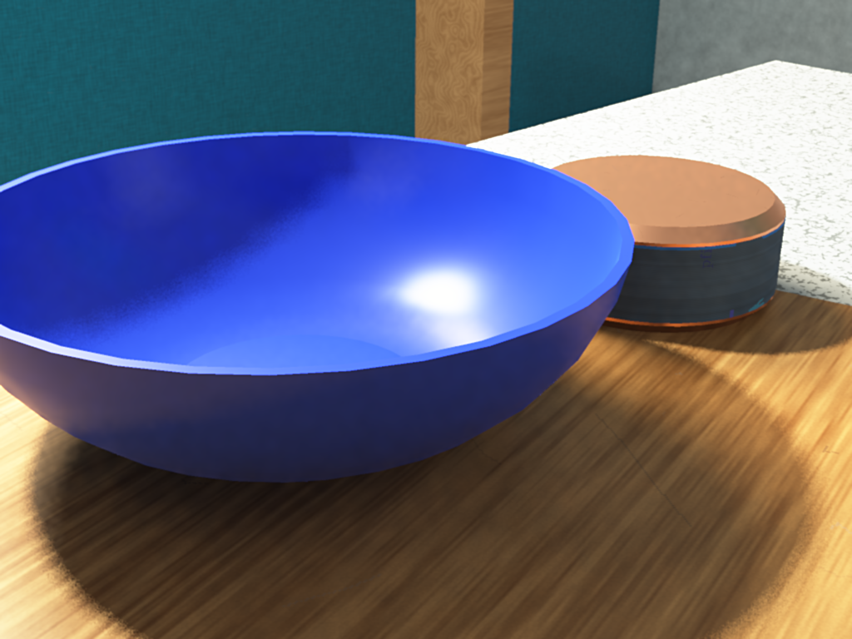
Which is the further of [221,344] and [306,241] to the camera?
[306,241]

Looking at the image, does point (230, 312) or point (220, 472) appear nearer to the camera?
point (220, 472)

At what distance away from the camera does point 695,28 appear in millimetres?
4202

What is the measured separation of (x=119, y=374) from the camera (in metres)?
0.24

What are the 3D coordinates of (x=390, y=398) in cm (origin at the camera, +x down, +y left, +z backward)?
(1.6, 0.7, -24.7)

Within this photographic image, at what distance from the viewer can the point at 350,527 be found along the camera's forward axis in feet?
0.93

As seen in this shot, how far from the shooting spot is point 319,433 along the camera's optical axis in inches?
9.82

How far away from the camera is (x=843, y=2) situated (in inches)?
149.59

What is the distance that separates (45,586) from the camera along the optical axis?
26.0 cm

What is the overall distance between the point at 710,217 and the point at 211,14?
9.128ft

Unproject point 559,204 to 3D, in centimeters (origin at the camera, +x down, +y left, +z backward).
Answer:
(-3.3, -3.9, -35.5)

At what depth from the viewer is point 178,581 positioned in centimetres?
26.3

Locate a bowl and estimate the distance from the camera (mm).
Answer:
(298, 295), 384 mm

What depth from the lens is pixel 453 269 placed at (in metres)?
0.38

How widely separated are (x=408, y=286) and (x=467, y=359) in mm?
134

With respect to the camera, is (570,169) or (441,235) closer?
(441,235)

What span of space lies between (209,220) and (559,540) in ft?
0.56

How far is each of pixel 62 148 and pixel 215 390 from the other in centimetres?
273.0
